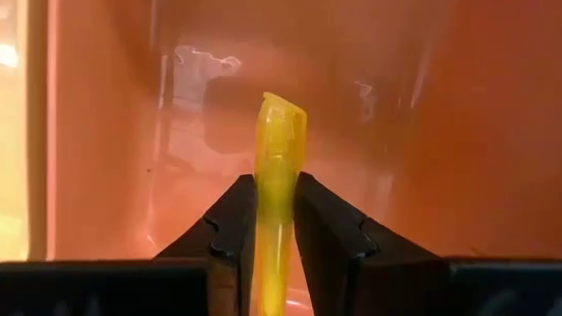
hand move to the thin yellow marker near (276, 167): 0.0 cm to the right, 0.9 cm up and 0.2 cm back.
